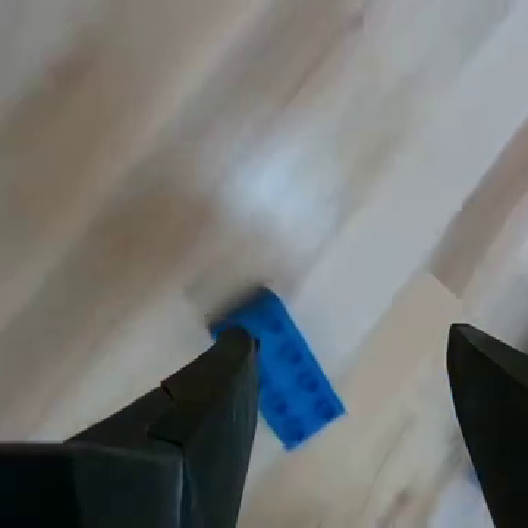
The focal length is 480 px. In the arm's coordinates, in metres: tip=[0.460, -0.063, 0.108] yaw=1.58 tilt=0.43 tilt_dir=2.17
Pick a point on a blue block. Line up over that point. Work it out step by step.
Blue block: at (299, 402)
Going straight down, the gripper lands at: (241, 282)
Error right in the picture ≈ 0.021 m
Error up in the picture ≈ -0.051 m
Picture right, in the arm's axes = (cos(yaw), sin(yaw)) = (cos(1.58), sin(1.58)) = (-0.009, 1.000)
Picture up, in the arm's axes = (-sin(yaw), cos(yaw)) = (-1.000, -0.009)
Move = error right · picture right + error up · picture up = 0.021 · (-0.009, 1.000) + (-0.051) · (-1.000, -0.009) = (0.051, 0.021) m
New position = tip + move = (0.460, -0.063) + (0.051, 0.021) = (0.511, -0.042) m
Distance to move = √(0.051² + 0.021²) = 0.055 m
Lined up already (within 0.02 m)? 0.055 ≥ 0.02, so no
